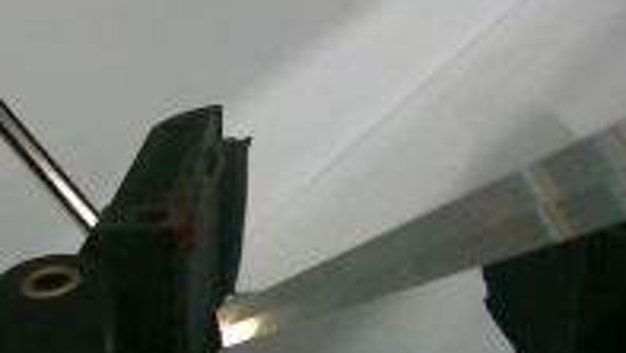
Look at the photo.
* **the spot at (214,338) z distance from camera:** 3.4 in.
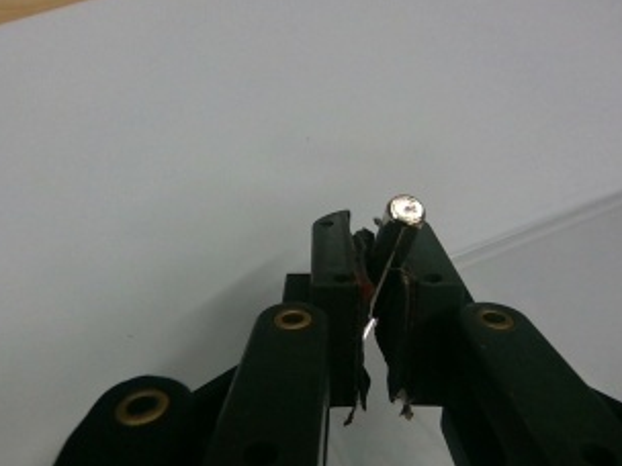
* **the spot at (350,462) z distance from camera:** 3.8 in.
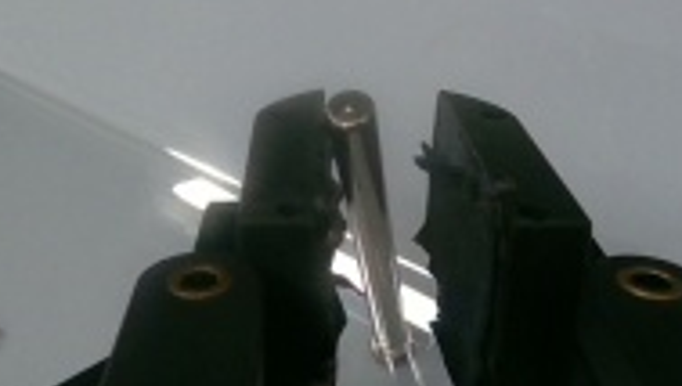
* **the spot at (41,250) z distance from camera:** 7.0 in.
